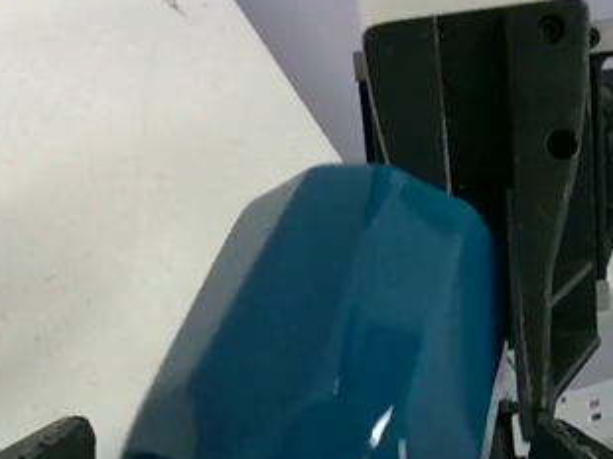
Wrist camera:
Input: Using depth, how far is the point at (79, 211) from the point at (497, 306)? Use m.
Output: About 0.444 m.
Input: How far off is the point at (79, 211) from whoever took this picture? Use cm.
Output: It's about 56.7 cm away.
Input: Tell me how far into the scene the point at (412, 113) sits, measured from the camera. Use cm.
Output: Roughly 21.4 cm from the viewpoint.
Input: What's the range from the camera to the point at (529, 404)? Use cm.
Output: The depth is 17.0 cm.
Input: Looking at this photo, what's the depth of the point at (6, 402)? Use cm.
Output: Depth: 46.1 cm.
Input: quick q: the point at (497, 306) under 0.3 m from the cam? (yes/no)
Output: yes
